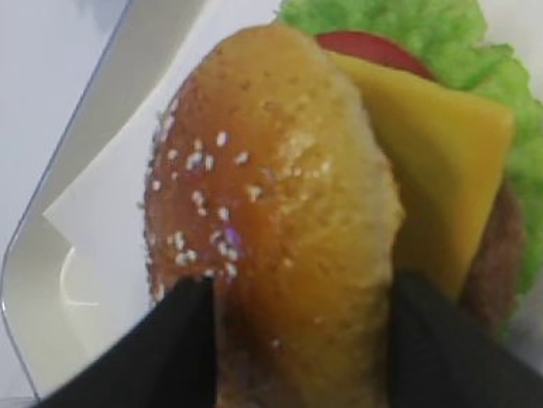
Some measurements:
(1) Give a pixel on the brown patty, and its distance along the optical axis in centimeters. (Use "n/a" if it's out of view.)
Solution: column 498, row 273, 14 cm
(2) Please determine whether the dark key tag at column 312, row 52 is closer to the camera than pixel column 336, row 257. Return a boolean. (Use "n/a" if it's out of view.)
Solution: n/a
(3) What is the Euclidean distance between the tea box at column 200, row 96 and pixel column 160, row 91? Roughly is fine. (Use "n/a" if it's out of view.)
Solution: n/a
